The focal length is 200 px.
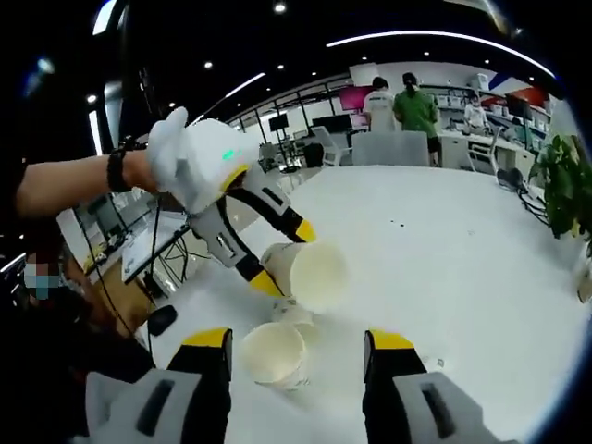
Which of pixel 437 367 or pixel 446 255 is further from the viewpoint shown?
pixel 446 255

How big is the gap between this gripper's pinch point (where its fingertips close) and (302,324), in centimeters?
13.5

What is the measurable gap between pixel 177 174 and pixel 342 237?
16.82 inches

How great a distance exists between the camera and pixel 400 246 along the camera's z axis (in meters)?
0.393

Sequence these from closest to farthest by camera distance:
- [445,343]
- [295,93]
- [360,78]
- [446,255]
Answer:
[445,343] < [446,255] < [360,78] < [295,93]

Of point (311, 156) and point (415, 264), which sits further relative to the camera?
point (311, 156)

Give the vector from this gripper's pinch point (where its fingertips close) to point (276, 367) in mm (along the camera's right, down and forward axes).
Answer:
(-34, 82, 41)

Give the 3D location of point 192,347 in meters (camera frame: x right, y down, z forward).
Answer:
(-0.052, 0.055, 0.074)

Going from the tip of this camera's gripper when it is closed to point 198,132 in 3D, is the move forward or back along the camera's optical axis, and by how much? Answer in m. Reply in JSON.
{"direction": "back", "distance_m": 0.024}

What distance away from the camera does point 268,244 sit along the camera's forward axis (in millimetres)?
549

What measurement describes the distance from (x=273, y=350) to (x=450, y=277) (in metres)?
0.333

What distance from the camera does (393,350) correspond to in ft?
0.242

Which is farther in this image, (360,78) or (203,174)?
(360,78)

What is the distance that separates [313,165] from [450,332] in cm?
397.4

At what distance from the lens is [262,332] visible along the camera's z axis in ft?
0.678

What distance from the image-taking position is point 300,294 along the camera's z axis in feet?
0.561

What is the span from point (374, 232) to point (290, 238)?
1.020 feet

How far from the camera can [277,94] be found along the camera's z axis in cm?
433.4

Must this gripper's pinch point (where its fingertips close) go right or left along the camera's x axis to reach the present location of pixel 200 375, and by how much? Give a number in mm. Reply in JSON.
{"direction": "left", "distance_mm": 50}

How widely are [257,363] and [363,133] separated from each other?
1.111 metres

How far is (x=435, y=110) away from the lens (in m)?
1.272

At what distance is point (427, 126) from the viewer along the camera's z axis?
4.474ft

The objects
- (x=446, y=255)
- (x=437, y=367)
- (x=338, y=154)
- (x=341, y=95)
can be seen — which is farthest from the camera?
(x=341, y=95)

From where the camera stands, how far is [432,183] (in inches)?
24.11

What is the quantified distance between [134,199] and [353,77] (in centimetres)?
650.3

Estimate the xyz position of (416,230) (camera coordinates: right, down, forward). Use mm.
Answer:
(298, -14, 418)

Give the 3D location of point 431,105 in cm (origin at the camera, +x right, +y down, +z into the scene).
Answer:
(133.7, -130.4, 124.6)
